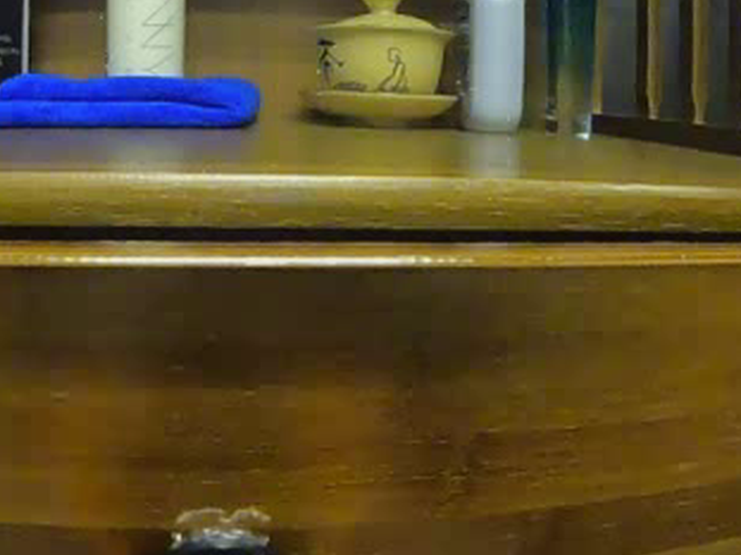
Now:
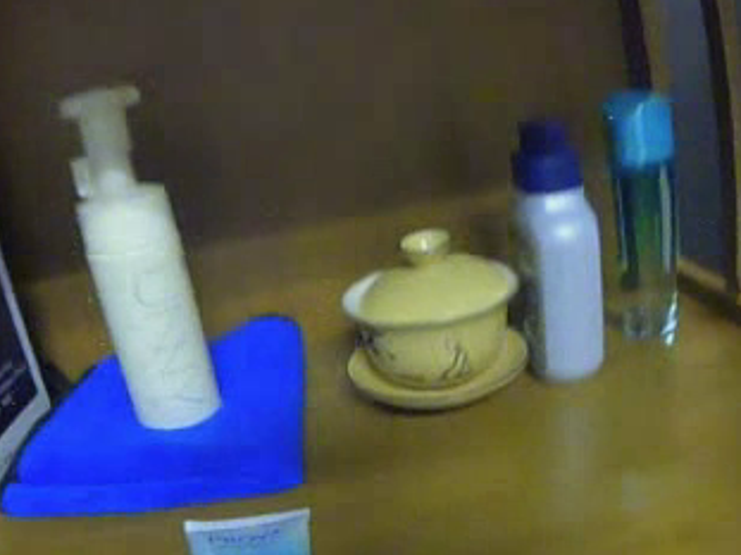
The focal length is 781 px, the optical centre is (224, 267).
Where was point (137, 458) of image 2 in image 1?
[103, 85]
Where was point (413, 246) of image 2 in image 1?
[371, 0]
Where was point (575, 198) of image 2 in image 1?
out of view
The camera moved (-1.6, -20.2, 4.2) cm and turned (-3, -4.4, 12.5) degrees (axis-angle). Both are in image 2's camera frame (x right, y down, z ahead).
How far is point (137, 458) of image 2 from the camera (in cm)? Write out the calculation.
In image 1: (103, 85)
Lens distortion: too large to triangulate
Depth: about 33.0 cm
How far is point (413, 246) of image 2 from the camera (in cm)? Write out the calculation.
In image 1: (371, 0)
Lens distortion: too large to triangulate
Depth: about 36.0 cm
